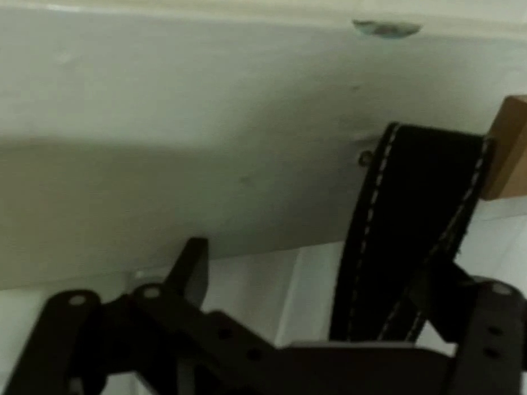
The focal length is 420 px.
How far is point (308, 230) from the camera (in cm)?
18.0
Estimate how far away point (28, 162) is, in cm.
12.3
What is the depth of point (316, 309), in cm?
24.6
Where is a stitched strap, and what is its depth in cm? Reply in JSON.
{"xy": [430, 164], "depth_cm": 13.2}
